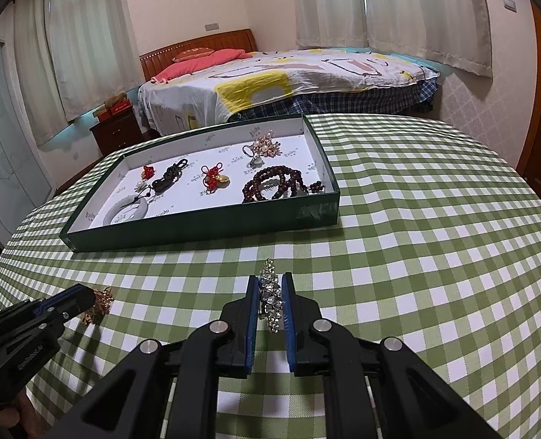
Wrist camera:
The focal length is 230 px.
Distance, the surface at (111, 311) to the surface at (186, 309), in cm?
8.0
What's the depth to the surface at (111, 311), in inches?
6.1
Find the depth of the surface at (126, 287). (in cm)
17.4
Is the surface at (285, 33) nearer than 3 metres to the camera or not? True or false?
True
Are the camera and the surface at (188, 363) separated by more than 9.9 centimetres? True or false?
False
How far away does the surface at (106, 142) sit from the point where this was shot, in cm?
166.0
